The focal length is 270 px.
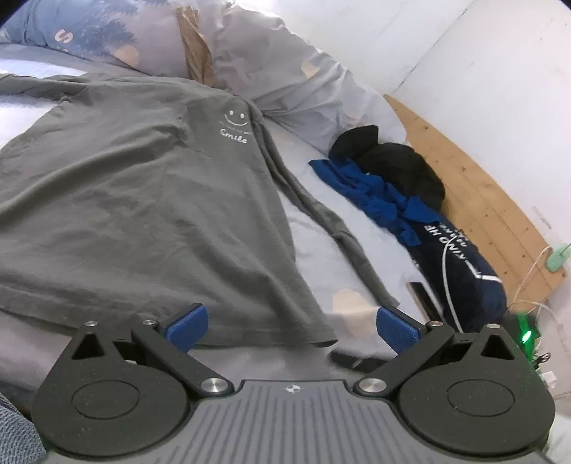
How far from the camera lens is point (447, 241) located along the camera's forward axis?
69.6 cm

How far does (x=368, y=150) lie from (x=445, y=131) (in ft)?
1.960

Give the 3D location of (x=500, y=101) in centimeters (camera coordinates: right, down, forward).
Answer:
(97.3, -67.7, 84.2)

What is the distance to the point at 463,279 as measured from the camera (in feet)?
1.929

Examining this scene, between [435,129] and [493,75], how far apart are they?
0.488 meters

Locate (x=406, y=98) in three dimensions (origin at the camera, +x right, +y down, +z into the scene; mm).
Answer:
(670, -885, 1342)

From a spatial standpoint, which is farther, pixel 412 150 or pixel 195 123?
pixel 412 150

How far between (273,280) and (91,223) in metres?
0.199

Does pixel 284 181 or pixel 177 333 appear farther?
pixel 284 181

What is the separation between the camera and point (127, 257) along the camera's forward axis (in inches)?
8.06

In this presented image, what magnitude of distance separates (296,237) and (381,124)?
76.4 cm

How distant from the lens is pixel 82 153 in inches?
8.67

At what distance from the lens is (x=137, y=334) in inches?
3.01

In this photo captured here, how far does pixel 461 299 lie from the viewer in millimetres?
578

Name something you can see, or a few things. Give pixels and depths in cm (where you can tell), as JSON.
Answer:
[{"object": "wooden board", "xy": [478, 189], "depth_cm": 89.5}, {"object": "green light", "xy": [526, 336]}, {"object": "dark navy printed garment", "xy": [460, 264], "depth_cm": 61.5}, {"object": "grey long-sleeved shirt", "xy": [136, 200], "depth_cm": 23.8}]

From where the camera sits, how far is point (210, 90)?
0.466m

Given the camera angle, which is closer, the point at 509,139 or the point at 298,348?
the point at 298,348

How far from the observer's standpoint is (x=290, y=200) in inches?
19.39
